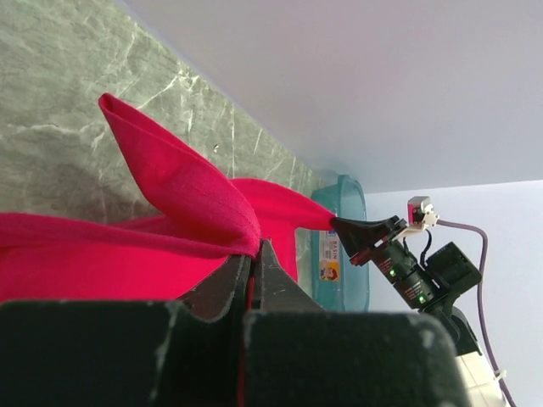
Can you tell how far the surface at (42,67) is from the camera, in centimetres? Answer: 28.1 cm.
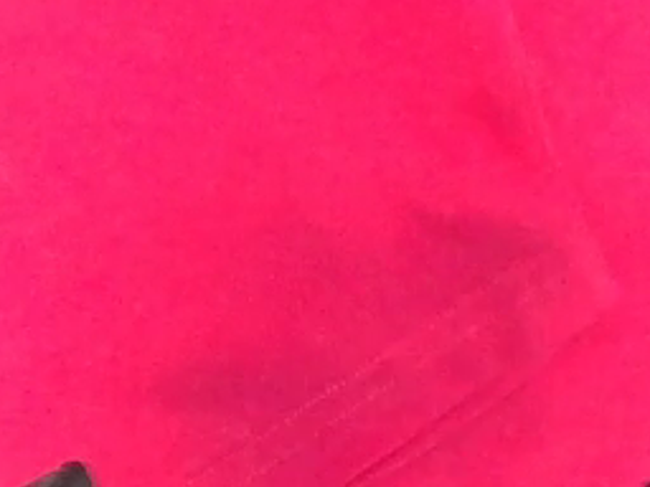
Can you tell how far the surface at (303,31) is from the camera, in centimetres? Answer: 23.9 cm.
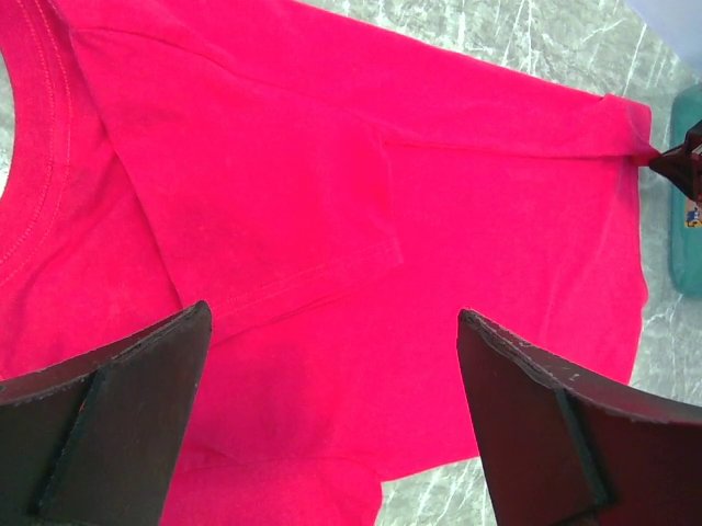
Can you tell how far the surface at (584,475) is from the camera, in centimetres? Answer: 6.9 cm.
